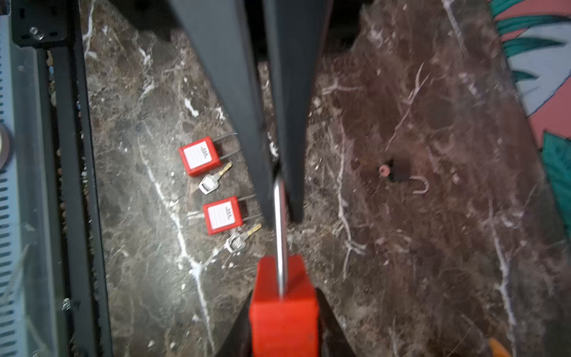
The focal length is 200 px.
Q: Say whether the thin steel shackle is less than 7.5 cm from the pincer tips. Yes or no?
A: Yes
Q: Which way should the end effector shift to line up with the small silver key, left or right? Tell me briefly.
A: It's left for the small silver key.
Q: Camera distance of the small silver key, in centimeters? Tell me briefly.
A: Close to 29.0 cm.
